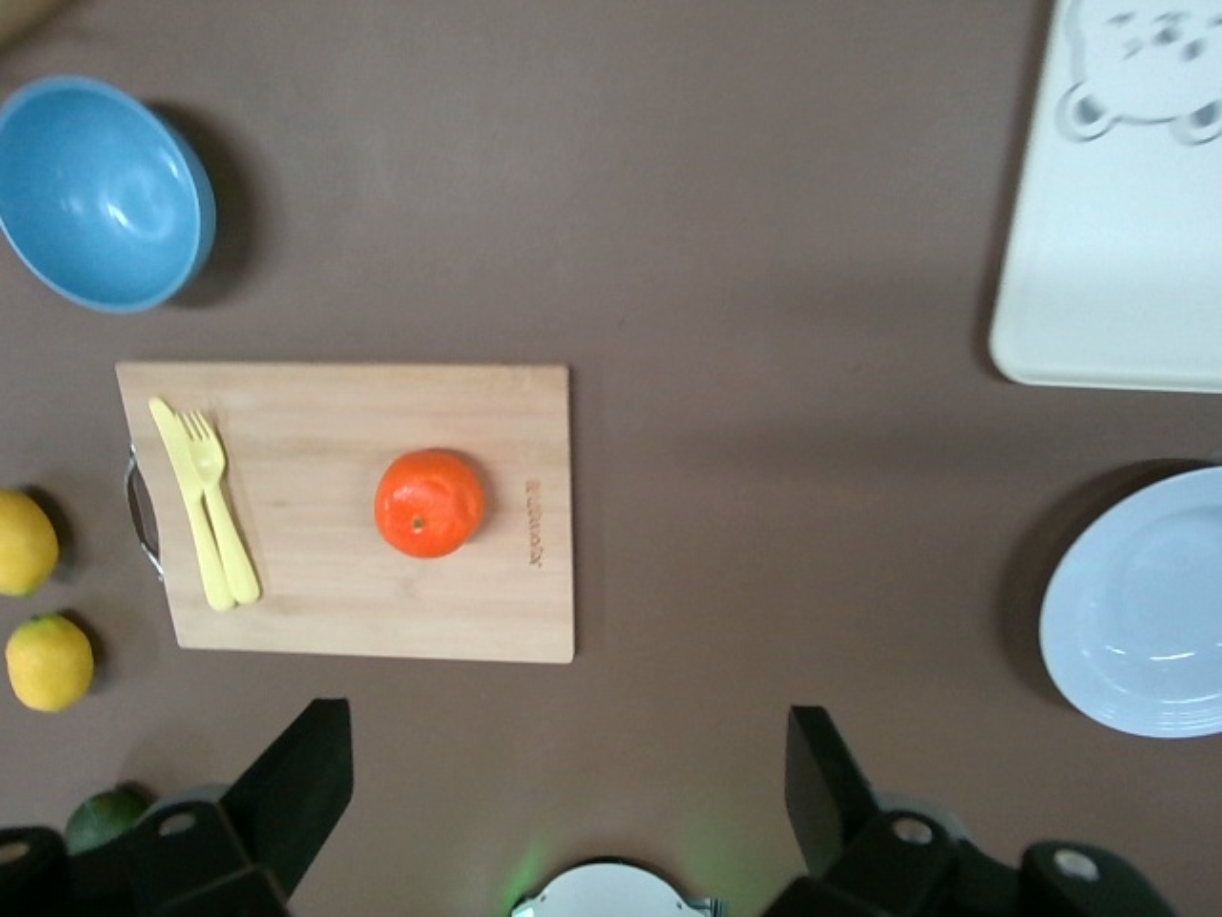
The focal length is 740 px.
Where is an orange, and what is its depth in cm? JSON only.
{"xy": [430, 491], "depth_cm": 49.6}
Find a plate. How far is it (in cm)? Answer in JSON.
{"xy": [1131, 621], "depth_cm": 55.9}
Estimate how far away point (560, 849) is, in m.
0.670
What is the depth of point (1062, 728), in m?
0.600
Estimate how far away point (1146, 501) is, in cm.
50.9
